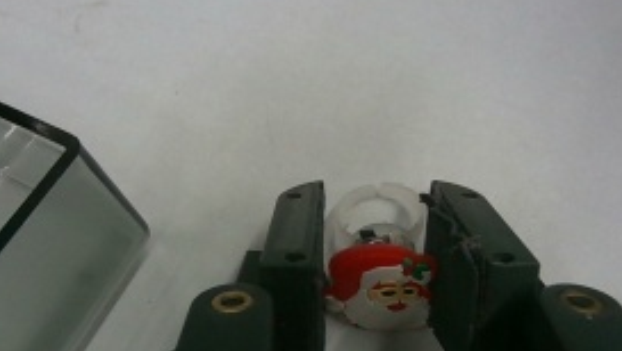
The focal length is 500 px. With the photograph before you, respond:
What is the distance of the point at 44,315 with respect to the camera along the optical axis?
8.6 cm

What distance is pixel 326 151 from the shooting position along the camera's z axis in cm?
12.6

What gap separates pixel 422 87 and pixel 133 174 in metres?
0.079

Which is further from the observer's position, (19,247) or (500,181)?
(500,181)

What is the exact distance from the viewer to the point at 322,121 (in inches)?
5.13

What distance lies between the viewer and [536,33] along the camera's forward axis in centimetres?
14.0

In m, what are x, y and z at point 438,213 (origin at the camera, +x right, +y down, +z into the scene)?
(0.022, 0.007, 0.085)

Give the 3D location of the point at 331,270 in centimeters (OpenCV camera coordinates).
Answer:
(0.4, 1.6, 8.4)

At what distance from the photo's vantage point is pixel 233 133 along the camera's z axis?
0.428 ft

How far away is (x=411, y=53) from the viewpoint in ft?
0.458

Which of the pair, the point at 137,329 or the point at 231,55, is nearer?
the point at 137,329

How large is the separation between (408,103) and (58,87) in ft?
0.316

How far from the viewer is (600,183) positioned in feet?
0.385

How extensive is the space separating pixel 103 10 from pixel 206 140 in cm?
5.9

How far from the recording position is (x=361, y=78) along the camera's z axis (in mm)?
136

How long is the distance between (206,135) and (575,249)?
9.4 cm

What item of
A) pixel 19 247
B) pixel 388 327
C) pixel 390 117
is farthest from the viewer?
pixel 390 117

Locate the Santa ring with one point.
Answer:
[379,279]
